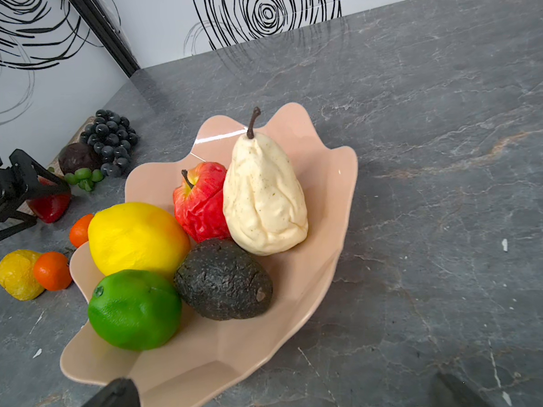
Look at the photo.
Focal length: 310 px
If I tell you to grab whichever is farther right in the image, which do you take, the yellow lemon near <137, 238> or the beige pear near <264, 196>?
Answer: The beige pear
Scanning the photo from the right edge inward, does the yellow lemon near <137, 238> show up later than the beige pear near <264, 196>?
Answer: Yes
